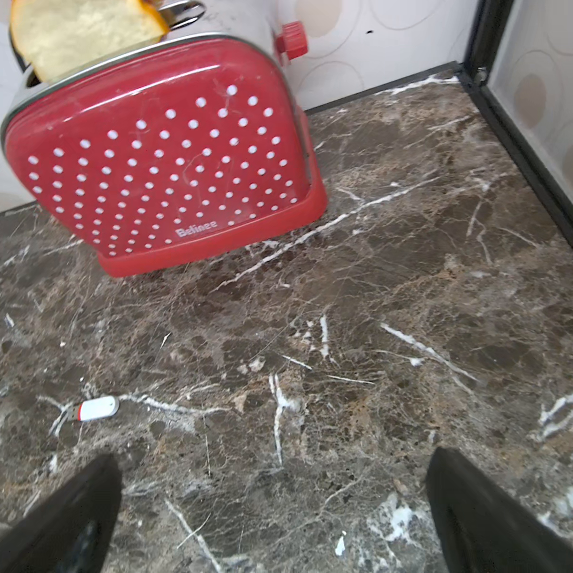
Q1. left/right distance from the fingertips to the white usb drive at <98, 408>
[A] right 7.3 in
[B] left 7.3 in
A1. B

Q2. how far do the fingers have to go forward to get to the white usb drive at <98, 408>
[A] 19.8 in
[B] 11.7 in
[C] 6.9 in
[D] 33.6 in
A2. C

